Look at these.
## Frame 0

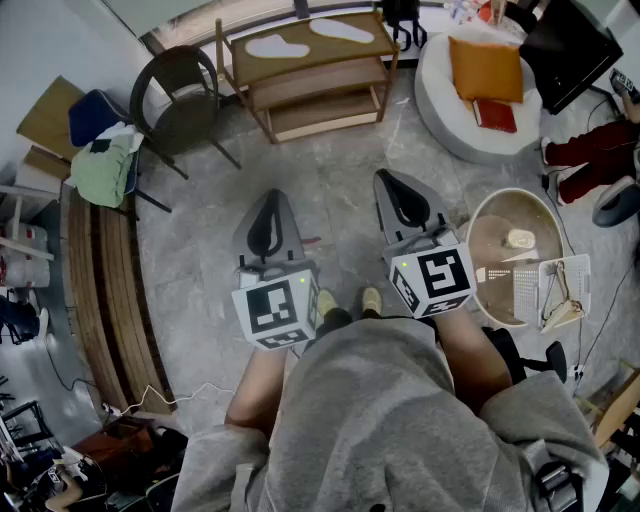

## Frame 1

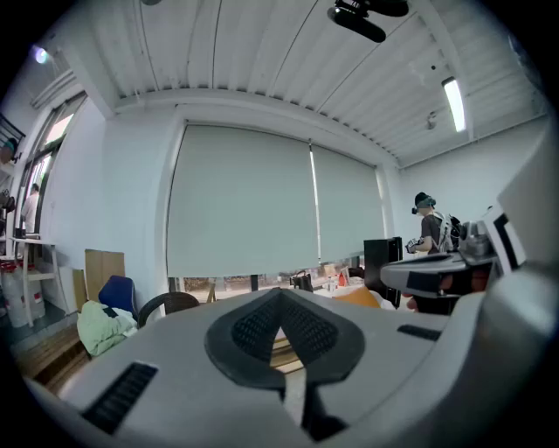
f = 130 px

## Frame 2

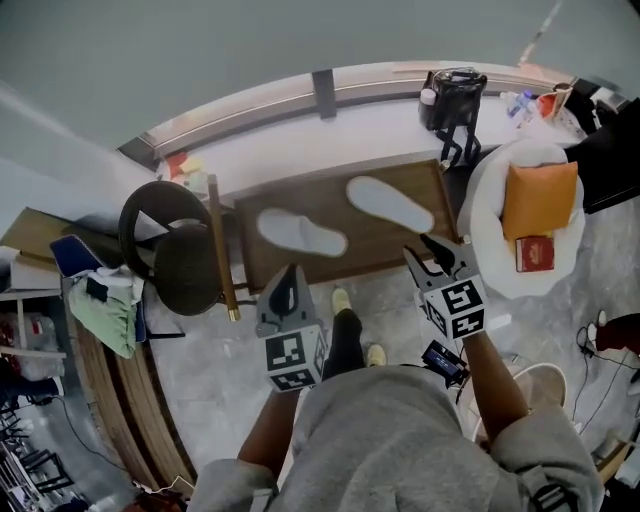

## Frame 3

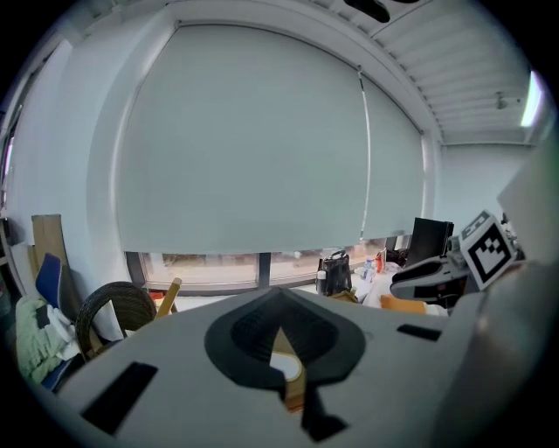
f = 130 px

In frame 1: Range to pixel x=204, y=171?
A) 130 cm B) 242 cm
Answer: A
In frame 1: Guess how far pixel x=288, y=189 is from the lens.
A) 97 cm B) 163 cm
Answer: B
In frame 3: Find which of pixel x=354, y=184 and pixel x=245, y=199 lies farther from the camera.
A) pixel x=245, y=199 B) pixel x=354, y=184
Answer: B
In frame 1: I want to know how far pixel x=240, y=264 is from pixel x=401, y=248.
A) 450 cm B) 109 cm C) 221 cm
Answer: C
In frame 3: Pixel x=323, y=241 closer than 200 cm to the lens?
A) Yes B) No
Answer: A
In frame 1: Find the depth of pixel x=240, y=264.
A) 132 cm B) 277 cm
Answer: A
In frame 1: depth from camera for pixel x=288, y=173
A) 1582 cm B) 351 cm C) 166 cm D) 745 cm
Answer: C
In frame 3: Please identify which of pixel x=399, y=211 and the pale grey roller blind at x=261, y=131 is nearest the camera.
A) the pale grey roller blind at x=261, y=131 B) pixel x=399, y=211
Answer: A
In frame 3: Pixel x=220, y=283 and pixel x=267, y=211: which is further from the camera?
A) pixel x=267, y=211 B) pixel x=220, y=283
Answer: B
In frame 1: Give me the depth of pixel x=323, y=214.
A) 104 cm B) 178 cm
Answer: B
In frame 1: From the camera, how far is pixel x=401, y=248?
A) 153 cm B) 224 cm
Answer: A
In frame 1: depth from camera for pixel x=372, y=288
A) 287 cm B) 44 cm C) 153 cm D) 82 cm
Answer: C
